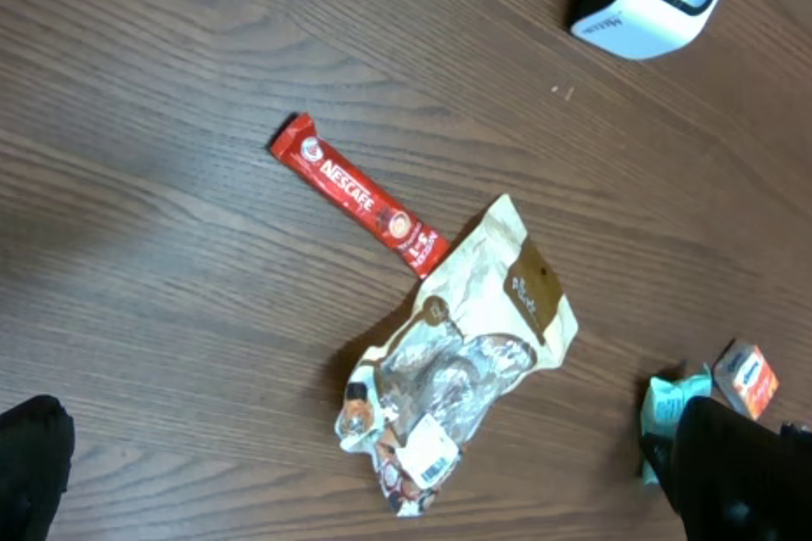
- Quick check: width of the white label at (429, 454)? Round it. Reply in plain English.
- Just about 4 centimetres.
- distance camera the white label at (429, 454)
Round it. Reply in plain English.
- Around 42 centimetres.
